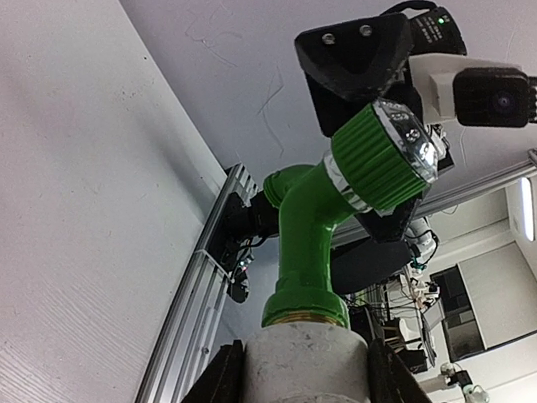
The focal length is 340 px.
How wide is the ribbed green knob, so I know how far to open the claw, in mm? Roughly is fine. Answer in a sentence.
The width of the ribbed green knob is 20 mm.
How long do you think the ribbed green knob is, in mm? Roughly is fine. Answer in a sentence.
The longest measurement of the ribbed green knob is around 33 mm.
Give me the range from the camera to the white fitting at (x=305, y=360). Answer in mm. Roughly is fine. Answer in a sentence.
The distance from the camera to the white fitting at (x=305, y=360) is 74 mm.
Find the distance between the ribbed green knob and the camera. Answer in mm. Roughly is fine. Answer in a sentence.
The camera sees the ribbed green knob at a depth of 108 mm.
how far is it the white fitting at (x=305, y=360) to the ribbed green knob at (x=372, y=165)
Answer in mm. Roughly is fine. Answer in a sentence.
The vector from the white fitting at (x=305, y=360) to the ribbed green knob at (x=372, y=165) has a length of 62 mm.
